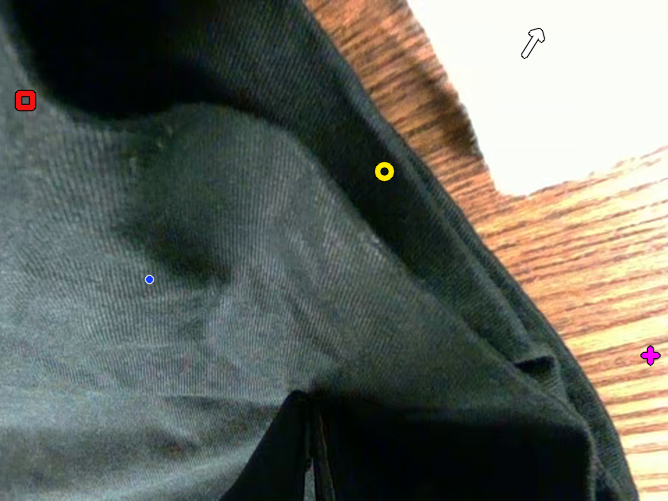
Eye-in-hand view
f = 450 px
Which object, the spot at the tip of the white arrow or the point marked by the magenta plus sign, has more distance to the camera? point marked by the magenta plus sign
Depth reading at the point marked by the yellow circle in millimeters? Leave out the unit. 65
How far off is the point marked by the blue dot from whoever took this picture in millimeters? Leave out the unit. 82
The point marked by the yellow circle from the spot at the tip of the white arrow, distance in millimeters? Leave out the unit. 25
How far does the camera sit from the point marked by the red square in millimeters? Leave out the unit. 68
